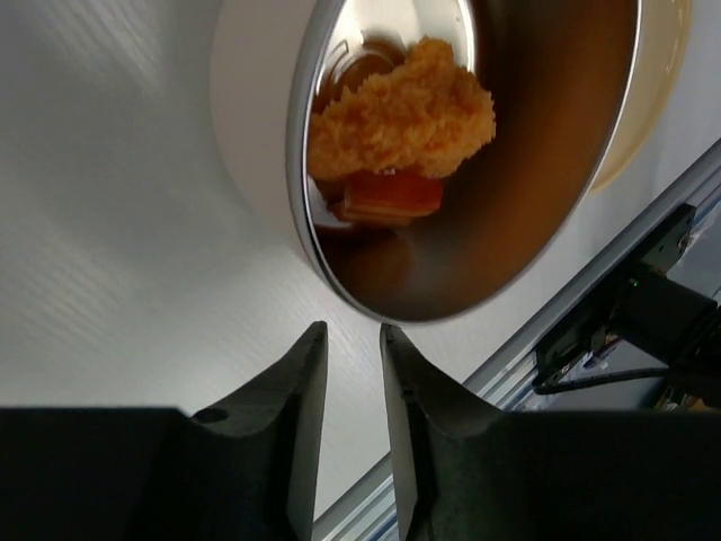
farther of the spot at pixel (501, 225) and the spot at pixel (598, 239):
the spot at pixel (598, 239)
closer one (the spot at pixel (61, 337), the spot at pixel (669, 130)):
the spot at pixel (61, 337)
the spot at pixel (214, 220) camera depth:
14.7 centimetres
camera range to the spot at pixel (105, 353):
14.7 centimetres
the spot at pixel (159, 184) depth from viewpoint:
13.1 centimetres
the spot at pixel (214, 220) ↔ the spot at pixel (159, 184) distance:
2.1 centimetres
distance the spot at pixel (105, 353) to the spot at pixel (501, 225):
14.7 centimetres
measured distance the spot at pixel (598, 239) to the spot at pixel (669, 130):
8.9 centimetres
